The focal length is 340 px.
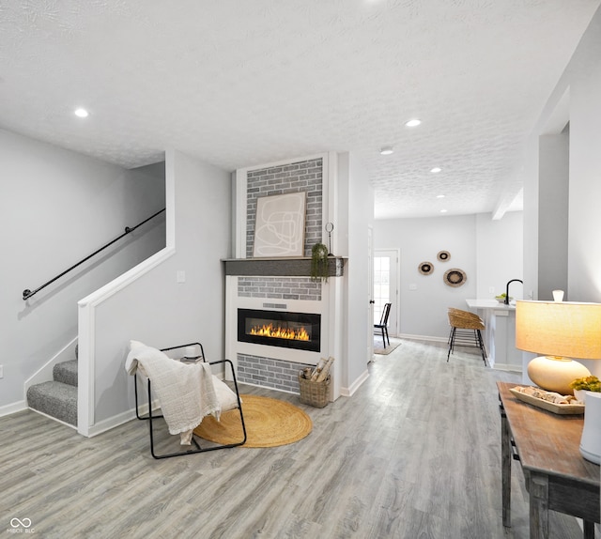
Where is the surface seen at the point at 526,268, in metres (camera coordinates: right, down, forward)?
(2.05, -0.01, 3.09)

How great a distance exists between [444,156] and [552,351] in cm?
272

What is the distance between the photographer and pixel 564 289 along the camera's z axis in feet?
8.50

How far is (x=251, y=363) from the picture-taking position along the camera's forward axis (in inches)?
164

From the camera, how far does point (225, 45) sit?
1.97m

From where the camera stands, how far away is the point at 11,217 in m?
3.17

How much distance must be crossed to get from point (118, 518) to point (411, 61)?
3134mm

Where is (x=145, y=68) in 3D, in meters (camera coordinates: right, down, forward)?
(-0.99, -1.29, 2.18)

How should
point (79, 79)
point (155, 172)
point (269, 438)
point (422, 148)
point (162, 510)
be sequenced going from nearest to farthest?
point (162, 510) < point (79, 79) < point (269, 438) < point (422, 148) < point (155, 172)

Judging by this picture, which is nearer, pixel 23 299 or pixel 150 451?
pixel 150 451

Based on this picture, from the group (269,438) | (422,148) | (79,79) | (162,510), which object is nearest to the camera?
(162,510)

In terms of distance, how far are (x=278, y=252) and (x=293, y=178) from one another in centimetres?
87

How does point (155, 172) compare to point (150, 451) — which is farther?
point (155, 172)

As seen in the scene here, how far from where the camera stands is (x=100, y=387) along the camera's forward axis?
2869mm

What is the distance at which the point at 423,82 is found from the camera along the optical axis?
2.34 metres

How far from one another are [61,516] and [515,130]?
4.34 m

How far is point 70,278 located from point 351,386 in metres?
3.30

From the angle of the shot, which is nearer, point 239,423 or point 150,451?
point 150,451

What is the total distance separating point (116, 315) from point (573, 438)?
317cm

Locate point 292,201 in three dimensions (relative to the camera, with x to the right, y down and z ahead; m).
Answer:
(-0.09, -0.78, 3.92)

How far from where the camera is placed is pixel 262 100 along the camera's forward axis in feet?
8.56

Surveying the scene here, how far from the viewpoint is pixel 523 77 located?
7.46 feet

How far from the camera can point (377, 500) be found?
2.04 metres
